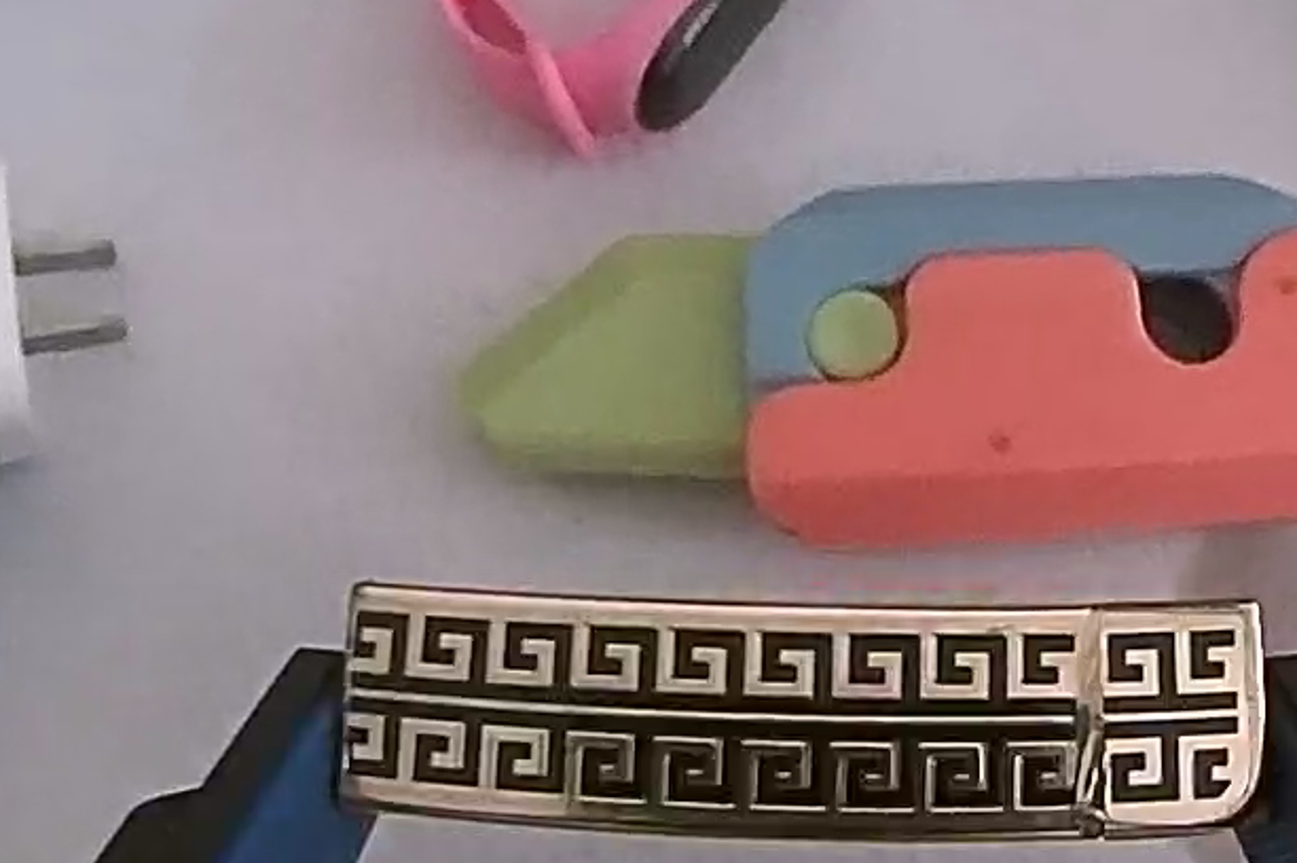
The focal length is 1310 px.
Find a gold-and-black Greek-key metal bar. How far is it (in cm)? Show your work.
Location: (654, 718)
Edge pixels: (800, 838), (804, 605)
Size in pixels = √((804 − 800)² + (838 − 605)²) = 233 px
Actual size ≈ 2.0 cm
Distance = focal length × actual size / size in pixels = 1310 × 2.0 / 233 = 11.2 cm
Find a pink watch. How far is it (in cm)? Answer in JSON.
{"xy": [654, 68], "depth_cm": 15.4}
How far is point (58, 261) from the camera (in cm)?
17.2
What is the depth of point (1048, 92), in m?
0.17
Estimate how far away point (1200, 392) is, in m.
0.14
